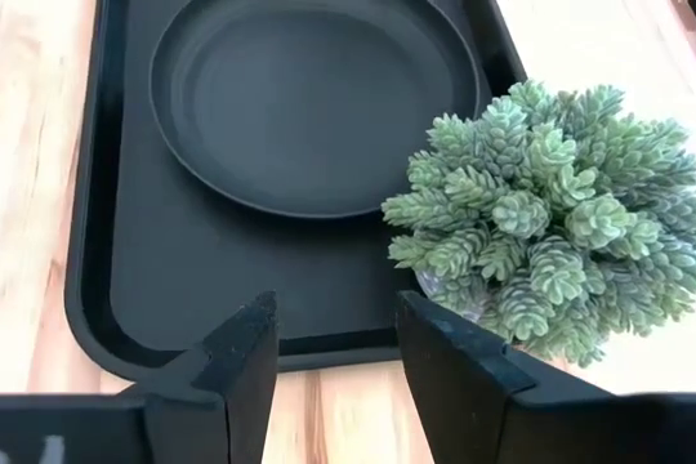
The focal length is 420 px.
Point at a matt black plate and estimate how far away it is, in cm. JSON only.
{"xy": [304, 85], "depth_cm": 35.1}
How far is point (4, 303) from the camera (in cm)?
27.9
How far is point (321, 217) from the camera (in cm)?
28.2
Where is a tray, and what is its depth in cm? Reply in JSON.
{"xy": [175, 251], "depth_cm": 29.5}
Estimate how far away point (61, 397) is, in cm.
3.5
